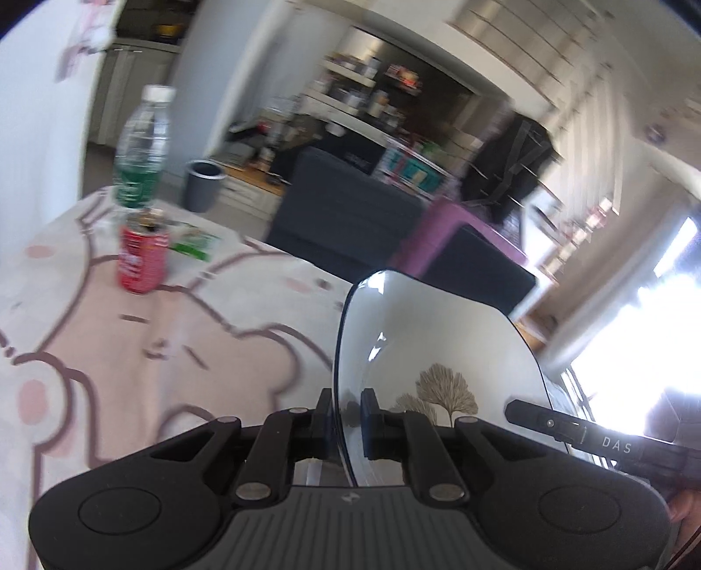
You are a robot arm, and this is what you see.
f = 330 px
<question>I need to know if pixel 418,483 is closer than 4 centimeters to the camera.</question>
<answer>nope</answer>
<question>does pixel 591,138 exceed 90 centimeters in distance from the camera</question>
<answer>yep</answer>
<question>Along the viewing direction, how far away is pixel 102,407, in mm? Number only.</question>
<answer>248</answer>
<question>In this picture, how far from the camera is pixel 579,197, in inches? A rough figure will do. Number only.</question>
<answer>68</answer>
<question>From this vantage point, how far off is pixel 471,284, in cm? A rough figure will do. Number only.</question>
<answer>108</answer>
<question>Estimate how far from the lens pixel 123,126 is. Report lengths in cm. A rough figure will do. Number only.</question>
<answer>154</answer>
